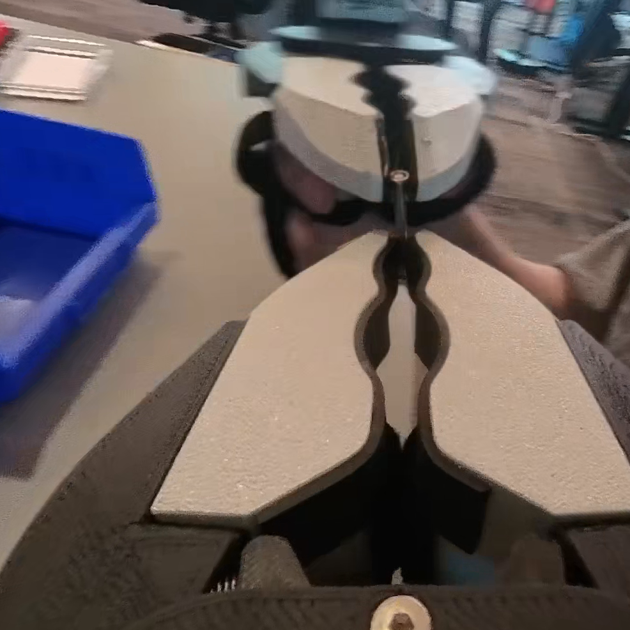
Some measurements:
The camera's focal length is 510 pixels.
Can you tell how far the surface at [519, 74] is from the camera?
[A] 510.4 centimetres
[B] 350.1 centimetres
[B]
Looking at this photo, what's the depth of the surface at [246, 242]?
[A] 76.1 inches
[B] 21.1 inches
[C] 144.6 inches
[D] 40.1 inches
[B]
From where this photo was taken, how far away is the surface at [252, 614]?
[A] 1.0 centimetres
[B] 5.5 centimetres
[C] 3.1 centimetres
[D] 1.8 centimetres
[B]
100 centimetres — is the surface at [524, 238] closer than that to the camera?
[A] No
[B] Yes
[A]
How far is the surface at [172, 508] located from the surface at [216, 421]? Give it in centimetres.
1.4 centimetres.
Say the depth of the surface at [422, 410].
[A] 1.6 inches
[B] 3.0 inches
[B]
